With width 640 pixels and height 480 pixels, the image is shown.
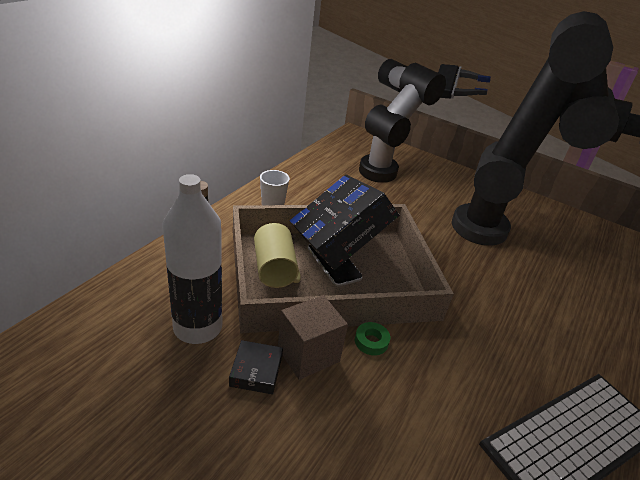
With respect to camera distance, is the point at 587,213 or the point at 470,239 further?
the point at 587,213

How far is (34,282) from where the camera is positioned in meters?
1.102

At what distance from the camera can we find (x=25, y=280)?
1.080 metres

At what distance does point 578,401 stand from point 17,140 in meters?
1.112

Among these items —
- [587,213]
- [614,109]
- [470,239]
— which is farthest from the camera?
[587,213]

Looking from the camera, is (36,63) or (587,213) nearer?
(36,63)

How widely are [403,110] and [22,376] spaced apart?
3.359ft

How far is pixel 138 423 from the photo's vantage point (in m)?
0.753

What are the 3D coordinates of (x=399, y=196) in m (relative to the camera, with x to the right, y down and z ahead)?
(0.214, -0.117, 1.344)

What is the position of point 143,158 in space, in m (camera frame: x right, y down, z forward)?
(-0.431, -0.199, 1.223)

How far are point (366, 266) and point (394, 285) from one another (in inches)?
3.06

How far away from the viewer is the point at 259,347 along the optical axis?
0.858 meters

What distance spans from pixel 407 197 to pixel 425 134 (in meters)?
0.305

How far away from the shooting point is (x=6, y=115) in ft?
2.950

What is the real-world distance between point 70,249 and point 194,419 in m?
0.595

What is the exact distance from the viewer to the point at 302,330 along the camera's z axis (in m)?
0.803

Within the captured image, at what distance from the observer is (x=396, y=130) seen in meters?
1.300

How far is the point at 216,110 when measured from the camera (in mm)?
1377

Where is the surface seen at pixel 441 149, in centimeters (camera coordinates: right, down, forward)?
(37.4, -27.8, 153.9)

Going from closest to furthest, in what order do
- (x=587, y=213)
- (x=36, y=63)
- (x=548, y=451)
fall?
(x=548, y=451), (x=36, y=63), (x=587, y=213)

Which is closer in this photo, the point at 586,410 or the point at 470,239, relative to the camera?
the point at 586,410

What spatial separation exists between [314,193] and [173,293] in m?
0.577

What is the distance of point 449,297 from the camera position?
954 millimetres
